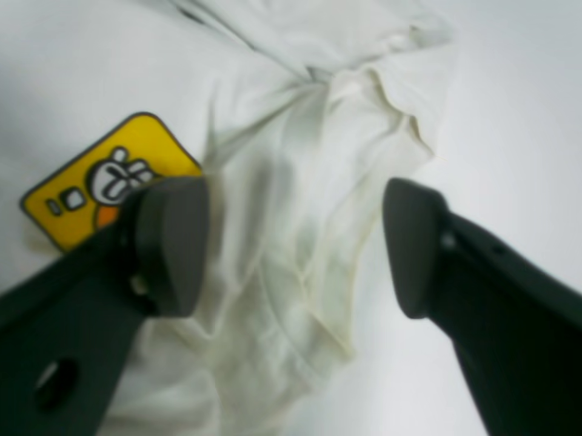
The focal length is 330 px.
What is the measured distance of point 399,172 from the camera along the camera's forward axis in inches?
8.79

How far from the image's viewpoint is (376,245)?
0.702 feet

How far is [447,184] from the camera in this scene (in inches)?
9.36

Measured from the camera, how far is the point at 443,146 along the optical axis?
24.3 cm
